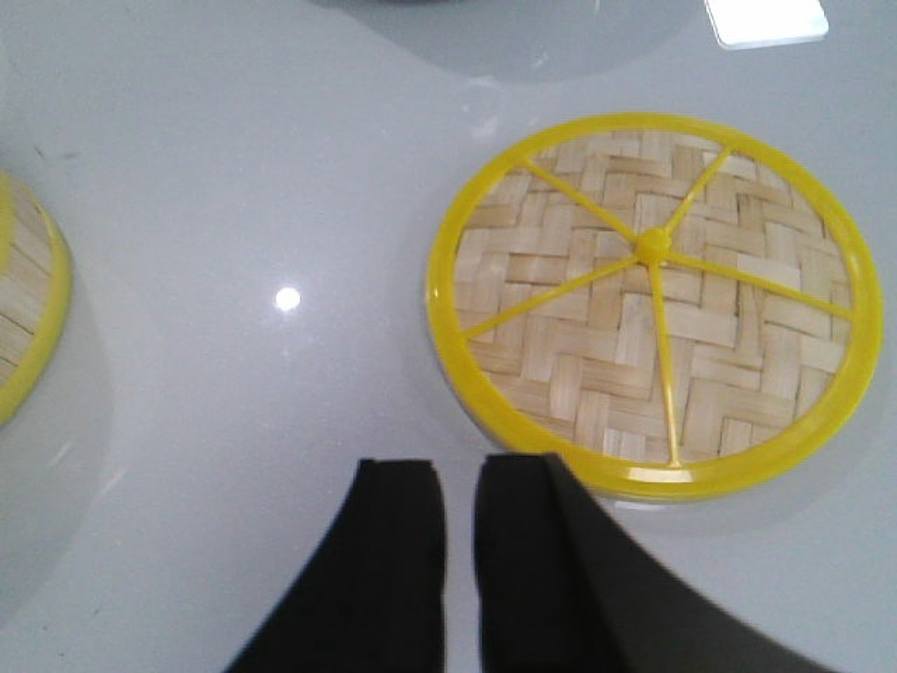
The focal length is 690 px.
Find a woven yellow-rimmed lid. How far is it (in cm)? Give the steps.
Location: (655, 297)
Edge pixels: (450, 208), (858, 399)
Size in pixels = sqrt((858 - 450)^2 + (399 - 208)^2) = 450 px
Physical size ≈ 21.6 cm
Depth = focal length * physical size / size in pixels = 690 * 21.6 / 450 = 33.1 cm
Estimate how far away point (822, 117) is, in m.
0.410
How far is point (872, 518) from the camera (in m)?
0.310
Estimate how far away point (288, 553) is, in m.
0.322
